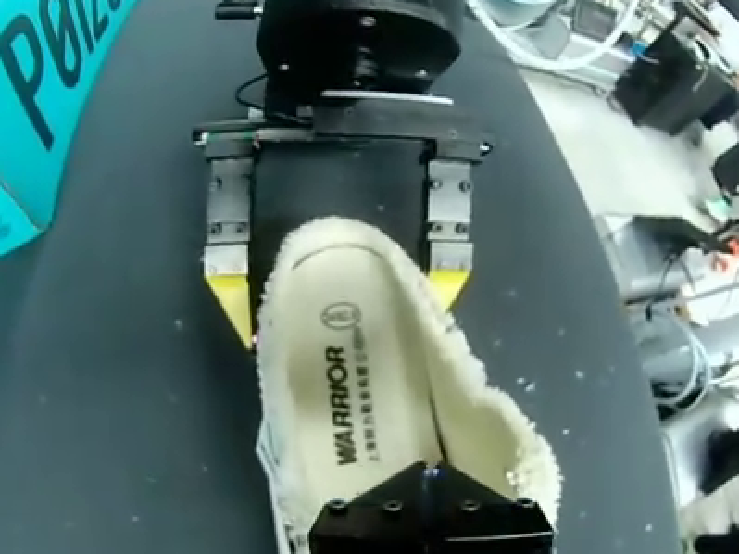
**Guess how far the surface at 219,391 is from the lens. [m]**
Around 0.178 m.

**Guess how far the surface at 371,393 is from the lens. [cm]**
Around 16.3 cm.

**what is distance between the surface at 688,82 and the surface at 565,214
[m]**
Roughly 1.876 m.

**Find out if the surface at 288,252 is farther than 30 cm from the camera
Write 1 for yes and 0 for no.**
0

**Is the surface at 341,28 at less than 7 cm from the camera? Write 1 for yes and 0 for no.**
0

